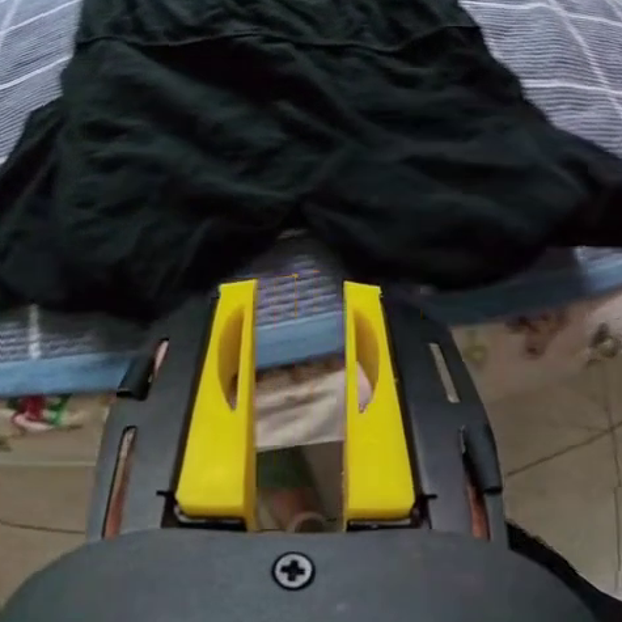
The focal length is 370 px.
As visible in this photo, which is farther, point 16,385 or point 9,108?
point 9,108

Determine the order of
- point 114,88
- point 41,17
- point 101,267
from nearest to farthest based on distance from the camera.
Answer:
point 101,267 → point 114,88 → point 41,17

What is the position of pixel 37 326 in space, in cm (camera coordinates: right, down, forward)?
(-26.1, 1.9, 29.3)

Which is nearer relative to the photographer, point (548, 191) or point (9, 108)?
point (548, 191)

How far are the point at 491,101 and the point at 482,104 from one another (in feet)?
0.039

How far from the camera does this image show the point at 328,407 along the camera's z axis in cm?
30.3

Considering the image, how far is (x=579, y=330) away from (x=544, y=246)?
0.099 metres

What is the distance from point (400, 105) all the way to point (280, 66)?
0.127 metres

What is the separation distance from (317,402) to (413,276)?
0.432 ft

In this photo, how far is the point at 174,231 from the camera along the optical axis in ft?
0.917

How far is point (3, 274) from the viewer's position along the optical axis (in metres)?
0.283

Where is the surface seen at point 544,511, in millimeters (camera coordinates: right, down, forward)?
(576, 502, 732)

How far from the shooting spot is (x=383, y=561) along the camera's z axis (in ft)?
0.167

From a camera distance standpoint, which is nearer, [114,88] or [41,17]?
[114,88]

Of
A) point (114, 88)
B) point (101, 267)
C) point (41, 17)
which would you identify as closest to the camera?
point (101, 267)

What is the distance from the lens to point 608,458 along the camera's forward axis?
743 mm

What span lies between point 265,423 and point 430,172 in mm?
262

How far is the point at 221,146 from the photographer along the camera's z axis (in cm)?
31.6

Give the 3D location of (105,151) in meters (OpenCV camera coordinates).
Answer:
(-0.197, -0.151, 0.298)

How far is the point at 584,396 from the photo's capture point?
0.772 meters

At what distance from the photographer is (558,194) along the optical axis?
10.80 inches

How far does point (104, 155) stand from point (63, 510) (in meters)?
0.935

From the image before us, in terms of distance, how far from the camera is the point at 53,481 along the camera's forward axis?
766 millimetres
